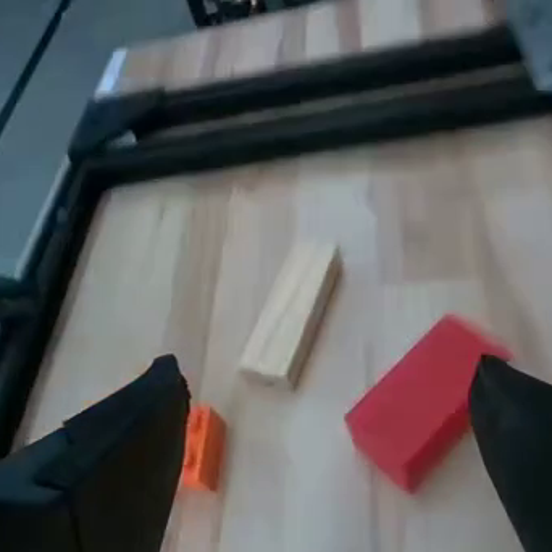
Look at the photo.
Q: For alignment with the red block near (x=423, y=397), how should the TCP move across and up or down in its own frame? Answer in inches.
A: 1.7 inches to the right, 1.8 inches down
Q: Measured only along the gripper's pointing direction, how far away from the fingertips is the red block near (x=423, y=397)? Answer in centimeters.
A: 7.1 centimeters
